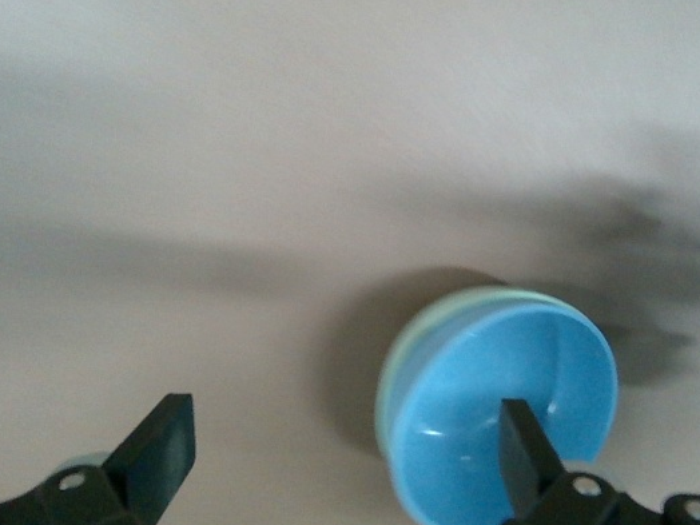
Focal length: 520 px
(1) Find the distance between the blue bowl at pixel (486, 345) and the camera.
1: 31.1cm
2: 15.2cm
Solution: 1: 31.1cm
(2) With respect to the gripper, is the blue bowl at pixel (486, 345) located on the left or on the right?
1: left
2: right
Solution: 2: right
